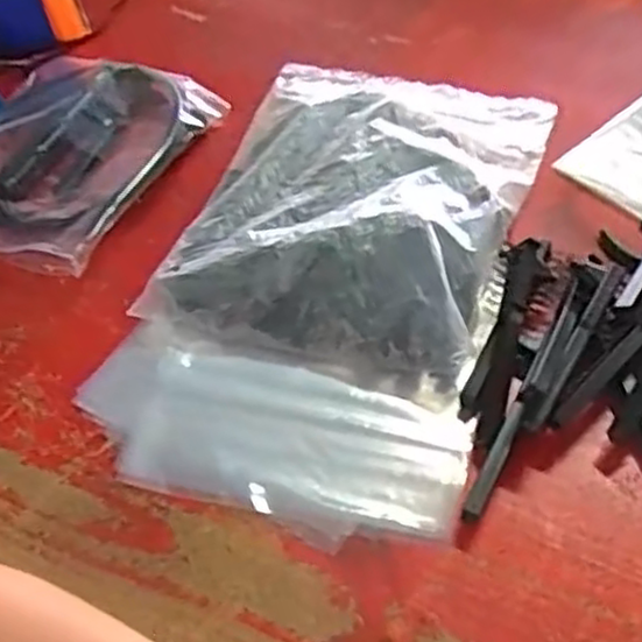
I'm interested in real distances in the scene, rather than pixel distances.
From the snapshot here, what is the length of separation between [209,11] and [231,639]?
758mm

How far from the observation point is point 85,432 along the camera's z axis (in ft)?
2.156

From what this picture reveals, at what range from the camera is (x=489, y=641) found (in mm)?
524

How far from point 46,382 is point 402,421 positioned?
0.299 m

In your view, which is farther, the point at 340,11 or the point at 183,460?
the point at 340,11

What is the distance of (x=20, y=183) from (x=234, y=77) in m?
0.285

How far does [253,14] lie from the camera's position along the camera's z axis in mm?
1025

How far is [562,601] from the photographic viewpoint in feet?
1.779

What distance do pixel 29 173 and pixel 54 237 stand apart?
0.104 meters

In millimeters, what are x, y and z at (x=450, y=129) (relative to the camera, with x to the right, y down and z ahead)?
(128, -184, 836)

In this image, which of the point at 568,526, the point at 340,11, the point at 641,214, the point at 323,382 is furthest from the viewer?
the point at 340,11

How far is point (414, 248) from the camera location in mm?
679

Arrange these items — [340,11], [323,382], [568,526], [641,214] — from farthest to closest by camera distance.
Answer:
[340,11] > [641,214] > [323,382] > [568,526]

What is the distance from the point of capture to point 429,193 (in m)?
0.743

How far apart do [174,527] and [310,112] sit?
17.32 inches

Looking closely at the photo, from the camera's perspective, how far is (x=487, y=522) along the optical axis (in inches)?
22.77

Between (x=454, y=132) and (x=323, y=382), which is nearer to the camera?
(x=323, y=382)

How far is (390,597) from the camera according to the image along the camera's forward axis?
1.797ft

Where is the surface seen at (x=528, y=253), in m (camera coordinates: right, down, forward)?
(0.169, -0.053, 0.679)

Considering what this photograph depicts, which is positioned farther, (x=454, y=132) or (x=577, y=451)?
(x=454, y=132)

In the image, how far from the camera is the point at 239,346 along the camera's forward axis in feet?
2.273

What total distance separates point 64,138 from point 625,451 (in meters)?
0.611

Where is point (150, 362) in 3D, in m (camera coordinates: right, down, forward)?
(-0.142, 0.037, 0.694)
